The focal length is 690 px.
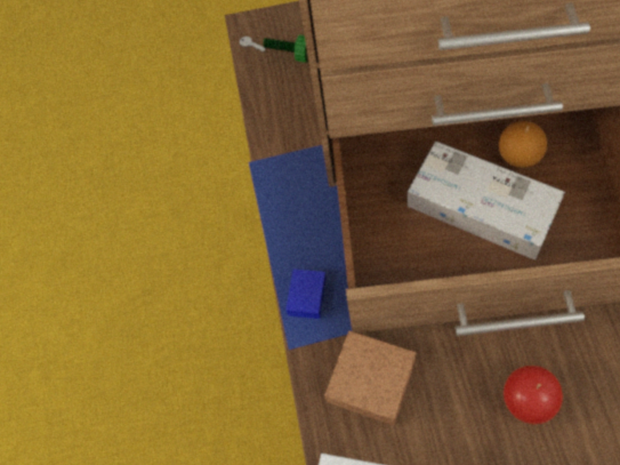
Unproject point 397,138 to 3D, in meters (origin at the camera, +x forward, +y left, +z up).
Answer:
(0.939, -0.120, 0.128)

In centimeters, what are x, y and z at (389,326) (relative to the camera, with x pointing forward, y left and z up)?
(80.8, -9.4, -10.9)

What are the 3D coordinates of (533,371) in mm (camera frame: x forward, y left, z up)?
(732, -241, -150)

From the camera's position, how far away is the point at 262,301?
1.723 metres

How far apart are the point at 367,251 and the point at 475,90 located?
24.1cm

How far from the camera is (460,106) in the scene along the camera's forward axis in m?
0.771

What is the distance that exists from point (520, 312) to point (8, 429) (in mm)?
1305

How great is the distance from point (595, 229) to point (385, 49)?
1.219ft

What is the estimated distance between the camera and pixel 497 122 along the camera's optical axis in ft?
3.051

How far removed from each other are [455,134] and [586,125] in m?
0.179

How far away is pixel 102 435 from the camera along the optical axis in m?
1.615

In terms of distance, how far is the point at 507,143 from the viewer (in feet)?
2.834

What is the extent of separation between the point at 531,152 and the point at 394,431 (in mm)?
380

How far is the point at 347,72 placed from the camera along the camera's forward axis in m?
0.714

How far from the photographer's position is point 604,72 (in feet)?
2.405

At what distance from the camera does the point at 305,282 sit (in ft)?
2.769

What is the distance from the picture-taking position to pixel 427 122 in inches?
31.26

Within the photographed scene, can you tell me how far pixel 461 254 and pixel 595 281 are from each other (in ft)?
0.554
